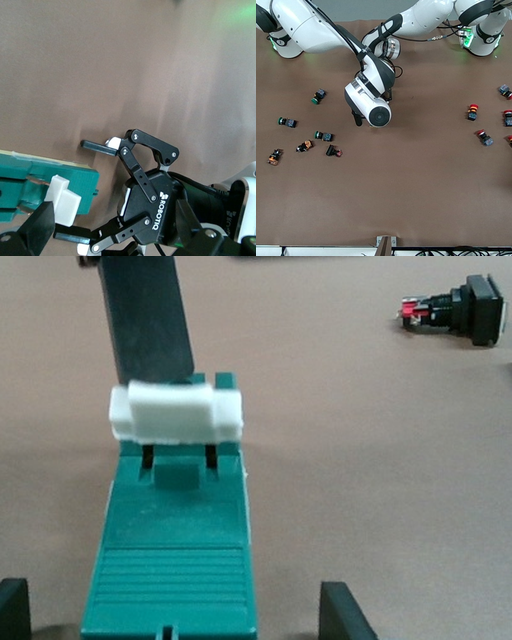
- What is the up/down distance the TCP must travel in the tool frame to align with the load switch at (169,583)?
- up: 2.3 centimetres
